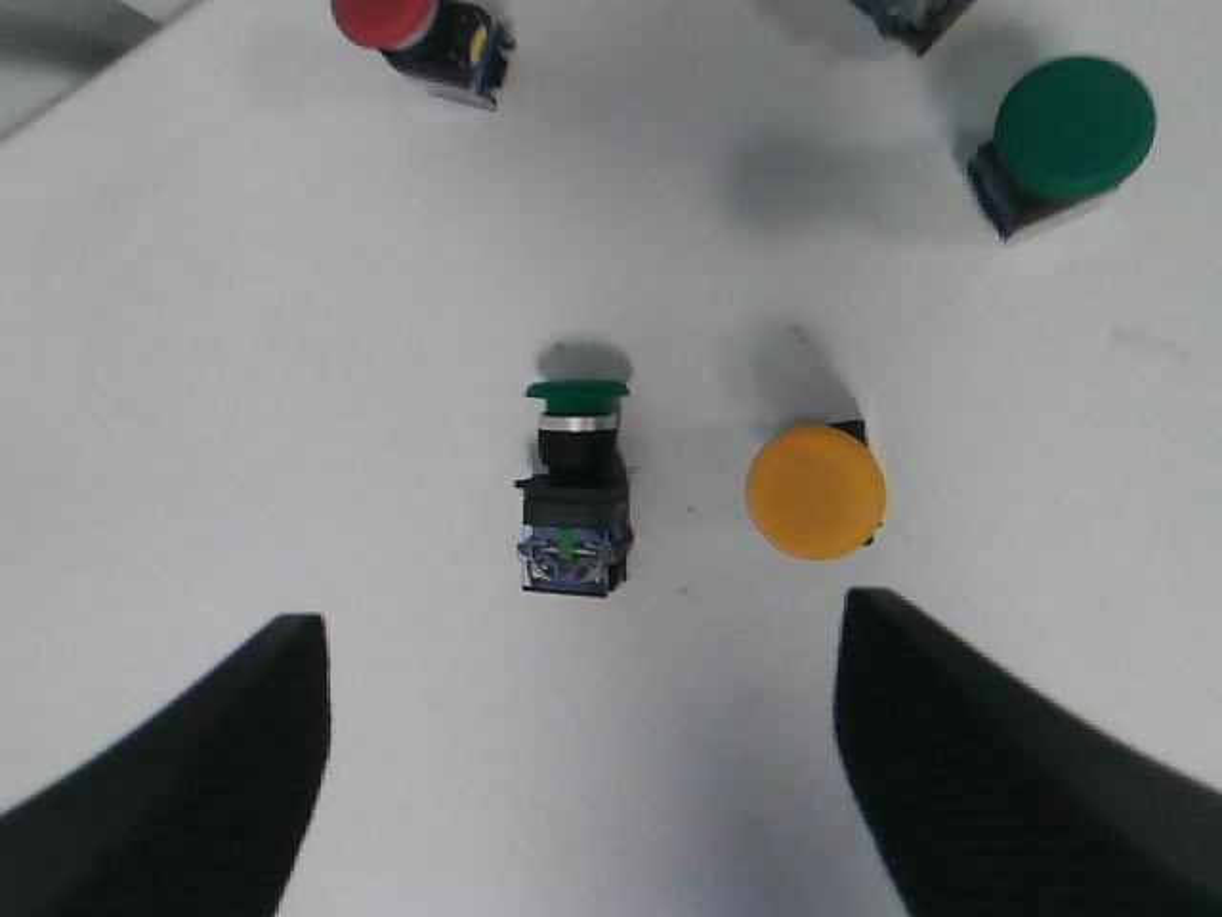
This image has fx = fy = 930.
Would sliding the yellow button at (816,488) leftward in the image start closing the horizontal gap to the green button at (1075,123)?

no

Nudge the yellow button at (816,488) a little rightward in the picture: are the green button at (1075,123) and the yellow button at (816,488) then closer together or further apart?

closer together

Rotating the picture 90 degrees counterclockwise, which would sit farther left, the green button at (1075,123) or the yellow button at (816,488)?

the green button

